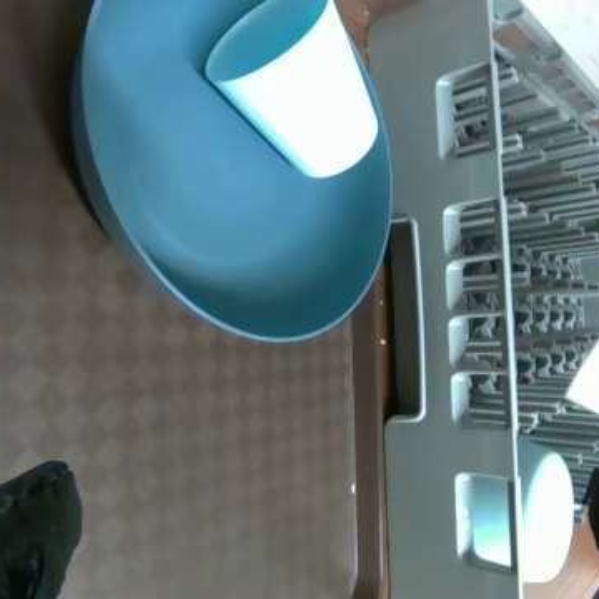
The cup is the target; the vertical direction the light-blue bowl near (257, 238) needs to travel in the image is up.
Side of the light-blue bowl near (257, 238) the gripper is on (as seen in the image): right
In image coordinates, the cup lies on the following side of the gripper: left.
